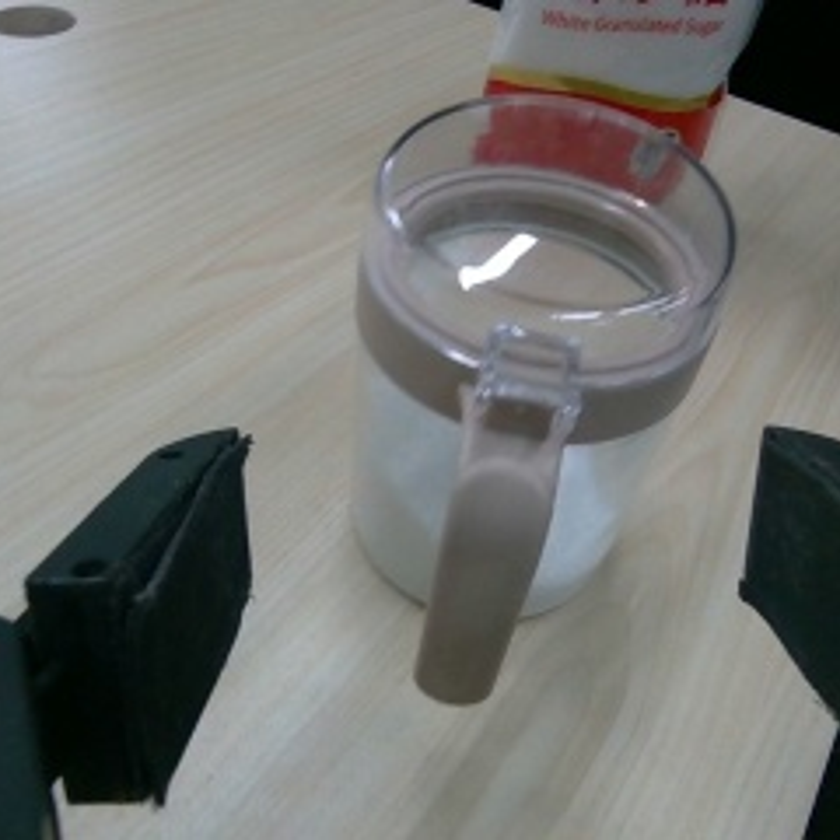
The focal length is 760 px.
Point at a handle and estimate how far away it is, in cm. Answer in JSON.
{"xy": [519, 407], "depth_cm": 13.0}
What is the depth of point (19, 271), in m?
0.285
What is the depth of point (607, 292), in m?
0.173
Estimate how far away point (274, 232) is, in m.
0.321
